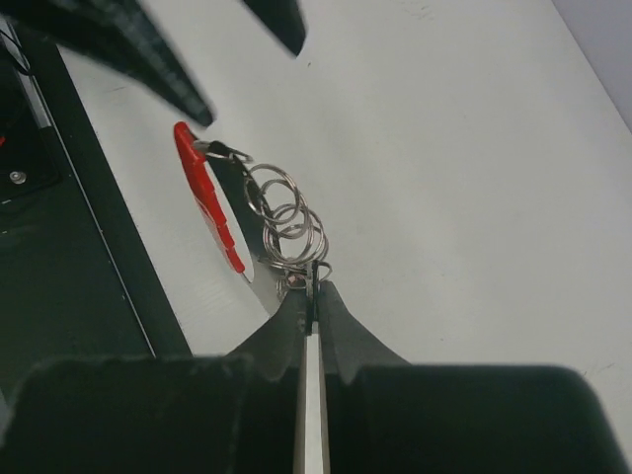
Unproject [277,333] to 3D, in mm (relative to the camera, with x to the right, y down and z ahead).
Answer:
(-9, 22, 92)

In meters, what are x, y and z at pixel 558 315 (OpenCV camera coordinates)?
(0.316, 0.096, 0.500)

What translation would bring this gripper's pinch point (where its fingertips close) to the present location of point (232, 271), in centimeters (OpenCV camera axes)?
(-9.2, 1.4, 27.6)

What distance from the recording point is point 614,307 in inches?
20.52

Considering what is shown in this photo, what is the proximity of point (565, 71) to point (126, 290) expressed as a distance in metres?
0.685

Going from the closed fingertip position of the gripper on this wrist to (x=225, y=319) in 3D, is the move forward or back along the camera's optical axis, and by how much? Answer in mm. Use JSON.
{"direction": "forward", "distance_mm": 265}

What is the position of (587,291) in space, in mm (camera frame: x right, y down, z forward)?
(366, 67, 517)

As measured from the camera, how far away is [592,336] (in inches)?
19.85

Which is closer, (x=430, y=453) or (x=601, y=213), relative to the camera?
(x=430, y=453)

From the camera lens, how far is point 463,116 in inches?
20.91

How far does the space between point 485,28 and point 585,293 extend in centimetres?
41.0

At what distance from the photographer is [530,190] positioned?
53.0 centimetres

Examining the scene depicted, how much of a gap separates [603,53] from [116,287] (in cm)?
74.7

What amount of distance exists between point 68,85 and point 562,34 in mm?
705

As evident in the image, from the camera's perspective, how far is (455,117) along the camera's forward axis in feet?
1.733

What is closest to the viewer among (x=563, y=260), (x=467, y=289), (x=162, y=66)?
(x=162, y=66)

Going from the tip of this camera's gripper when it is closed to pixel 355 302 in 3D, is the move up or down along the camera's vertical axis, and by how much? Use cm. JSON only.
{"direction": "down", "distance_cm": 5.3}

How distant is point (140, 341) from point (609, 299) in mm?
596

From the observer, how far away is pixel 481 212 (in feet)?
1.661

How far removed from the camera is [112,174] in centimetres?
42.4

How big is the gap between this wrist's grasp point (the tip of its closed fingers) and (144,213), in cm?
33.4

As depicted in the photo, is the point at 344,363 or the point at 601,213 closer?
the point at 344,363

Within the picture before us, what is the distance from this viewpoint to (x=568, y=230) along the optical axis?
0.530 meters

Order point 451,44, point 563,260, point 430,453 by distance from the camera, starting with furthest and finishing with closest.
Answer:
1. point 451,44
2. point 563,260
3. point 430,453

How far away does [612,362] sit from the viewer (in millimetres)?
503

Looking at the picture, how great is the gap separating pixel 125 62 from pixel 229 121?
0.343 meters

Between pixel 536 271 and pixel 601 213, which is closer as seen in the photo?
pixel 536 271
